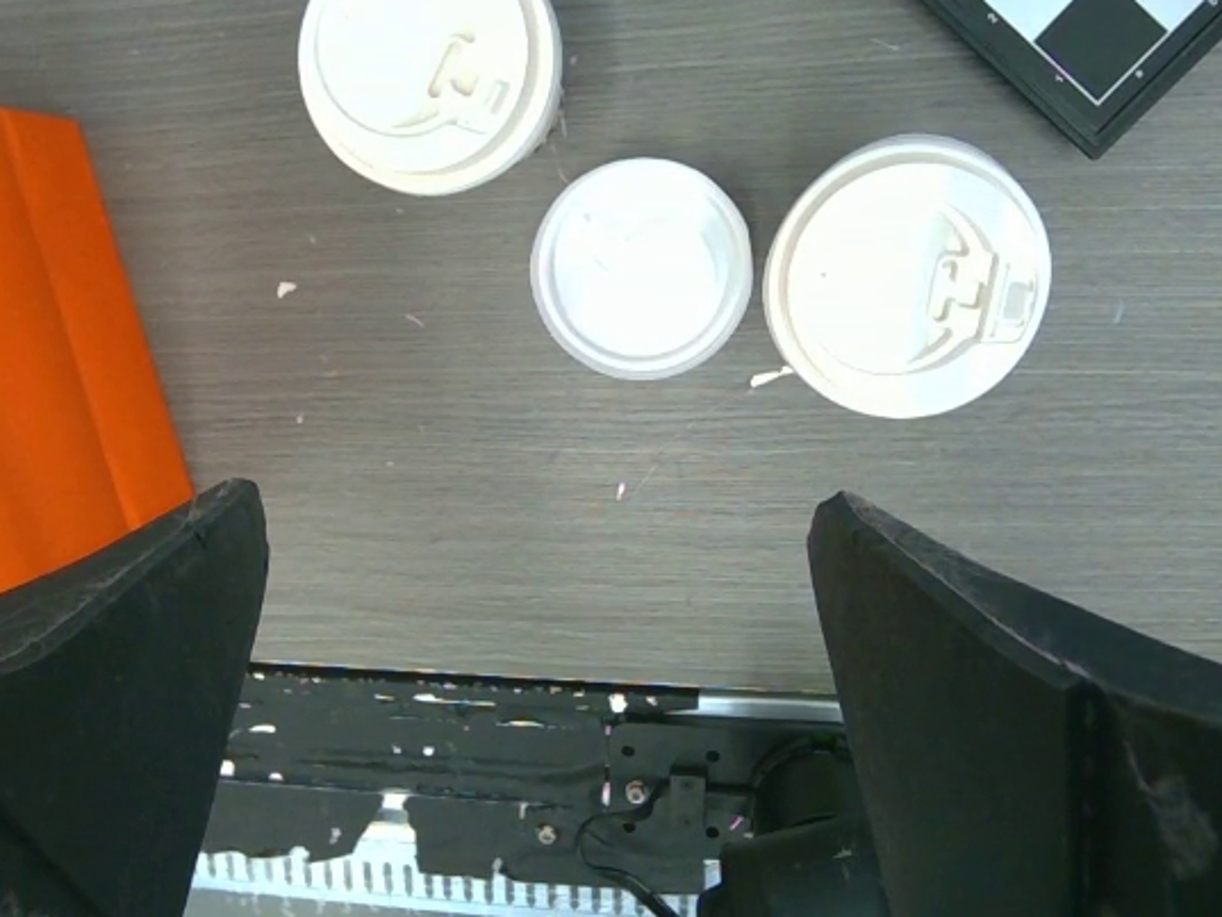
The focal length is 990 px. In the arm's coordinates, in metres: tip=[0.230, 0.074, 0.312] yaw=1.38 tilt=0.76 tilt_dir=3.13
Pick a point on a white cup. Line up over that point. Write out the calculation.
White cup: pixel (428, 35)
Spot straight below the gripper: (651, 341)
Gap right in the image ≈ -0.068 m
Gap up in the image ≈ 0.109 m
Image right, in the arm's axes = (cos(yaw), sin(yaw)) = (cos(1.38), sin(1.38)) = (0.190, 0.982)
Image up, in the arm's axes = (-sin(yaw), cos(yaw)) = (-0.982, 0.190)
Move = gap right · image right + gap up · image up = -0.068 · (0.190, 0.982) + 0.109 · (-0.982, 0.190) = (-0.120, -0.046) m
New position = tip + move = (0.230, 0.074) + (-0.120, -0.046) = (0.110, 0.028) m
Length of the move = √((-0.120)² + (-0.046)²) = 0.129 m
Lined up already (within 0.02 m)? 0.129 ≥ 0.02, so no
